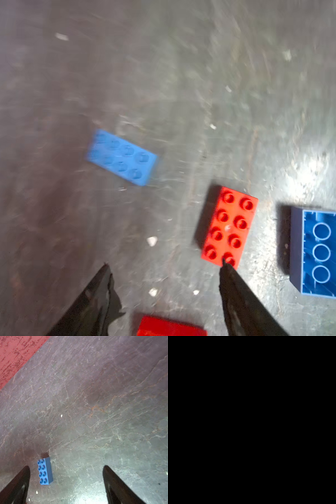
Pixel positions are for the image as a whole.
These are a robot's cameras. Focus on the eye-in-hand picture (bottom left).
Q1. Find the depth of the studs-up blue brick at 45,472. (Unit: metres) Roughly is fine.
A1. 0.25 m, roughly.

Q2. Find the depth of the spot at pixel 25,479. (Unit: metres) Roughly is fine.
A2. 0.08 m, roughly.

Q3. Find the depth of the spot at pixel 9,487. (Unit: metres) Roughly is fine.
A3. 0.06 m, roughly.

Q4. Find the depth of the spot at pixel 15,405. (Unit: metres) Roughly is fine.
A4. 0.37 m, roughly.

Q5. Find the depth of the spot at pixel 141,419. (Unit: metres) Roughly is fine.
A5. 0.20 m, roughly.

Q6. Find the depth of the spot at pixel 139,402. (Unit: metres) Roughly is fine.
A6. 0.20 m, roughly.

